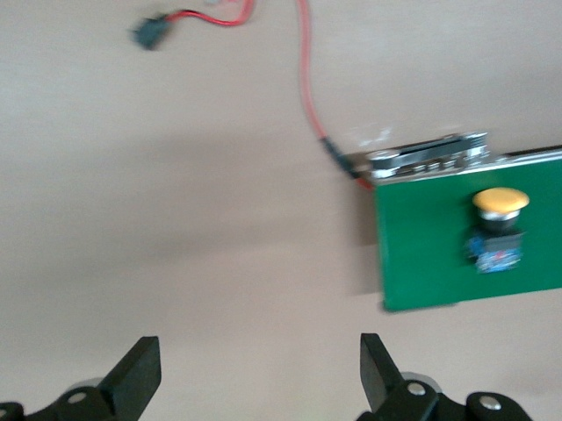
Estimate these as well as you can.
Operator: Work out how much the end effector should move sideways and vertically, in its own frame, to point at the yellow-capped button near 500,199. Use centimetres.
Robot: 21.5 centimetres right / 6.2 centimetres up
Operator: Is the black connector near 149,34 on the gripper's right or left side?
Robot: left
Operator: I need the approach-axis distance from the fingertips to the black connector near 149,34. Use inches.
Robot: 7.2 inches
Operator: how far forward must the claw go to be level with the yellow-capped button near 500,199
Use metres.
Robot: 0.160 metres
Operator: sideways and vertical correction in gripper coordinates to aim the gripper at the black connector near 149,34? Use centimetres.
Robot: 12.0 centimetres left / 22.1 centimetres up
